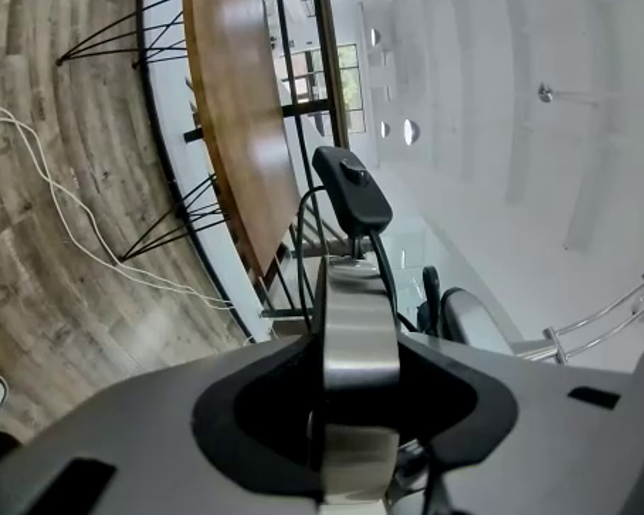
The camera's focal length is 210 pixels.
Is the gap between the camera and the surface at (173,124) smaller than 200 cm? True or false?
true

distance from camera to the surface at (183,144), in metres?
around 1.011 m

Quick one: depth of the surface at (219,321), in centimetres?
around 141.2 cm

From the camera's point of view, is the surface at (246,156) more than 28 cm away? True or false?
true

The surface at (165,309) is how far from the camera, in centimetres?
around 100.4 cm

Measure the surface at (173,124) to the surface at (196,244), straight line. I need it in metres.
around 0.701 m

